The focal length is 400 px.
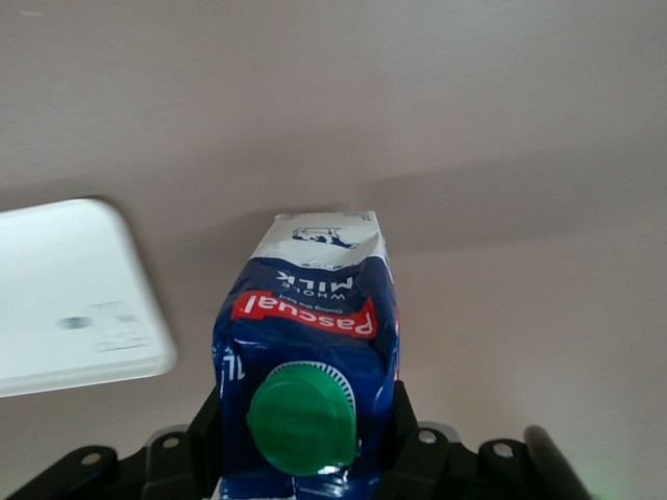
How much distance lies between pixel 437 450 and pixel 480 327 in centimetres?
36.4

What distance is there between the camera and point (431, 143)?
368 millimetres

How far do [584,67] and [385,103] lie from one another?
171 millimetres

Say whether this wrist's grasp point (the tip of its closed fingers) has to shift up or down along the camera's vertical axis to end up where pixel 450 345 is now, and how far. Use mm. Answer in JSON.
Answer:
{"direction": "down", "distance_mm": 46}

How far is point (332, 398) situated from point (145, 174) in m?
0.345

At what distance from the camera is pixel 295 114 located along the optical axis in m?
0.362

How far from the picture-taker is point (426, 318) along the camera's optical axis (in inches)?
17.39

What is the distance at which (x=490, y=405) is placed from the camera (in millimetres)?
488

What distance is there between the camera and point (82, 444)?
0.531 meters

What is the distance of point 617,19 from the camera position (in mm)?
326

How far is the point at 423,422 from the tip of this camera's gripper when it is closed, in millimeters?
389

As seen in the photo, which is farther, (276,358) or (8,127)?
(8,127)

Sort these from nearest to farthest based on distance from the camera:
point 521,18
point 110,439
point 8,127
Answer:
point 521,18, point 8,127, point 110,439

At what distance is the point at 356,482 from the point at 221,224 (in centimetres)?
31.9

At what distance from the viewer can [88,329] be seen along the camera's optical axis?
1.473 ft

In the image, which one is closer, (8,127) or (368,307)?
(368,307)

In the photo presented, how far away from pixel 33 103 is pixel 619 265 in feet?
1.929

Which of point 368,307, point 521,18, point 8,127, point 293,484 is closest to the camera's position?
point 293,484

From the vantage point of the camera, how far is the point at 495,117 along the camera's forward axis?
0.358 meters

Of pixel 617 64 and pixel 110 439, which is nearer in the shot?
pixel 617 64

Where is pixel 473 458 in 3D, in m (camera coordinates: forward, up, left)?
(0.110, -0.057, -0.038)

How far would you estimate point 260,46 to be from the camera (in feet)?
1.117

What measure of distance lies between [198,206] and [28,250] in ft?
0.624

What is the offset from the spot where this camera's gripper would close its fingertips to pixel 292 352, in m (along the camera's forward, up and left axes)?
(-0.035, 0.027, 0.003)

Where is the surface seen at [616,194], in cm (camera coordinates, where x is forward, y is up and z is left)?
(38.3, 5.5, -26.8)

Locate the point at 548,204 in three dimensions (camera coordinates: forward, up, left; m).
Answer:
(0.388, 0.046, -0.206)

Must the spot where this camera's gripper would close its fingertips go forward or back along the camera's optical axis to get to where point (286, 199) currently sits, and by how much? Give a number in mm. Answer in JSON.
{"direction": "forward", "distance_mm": 229}
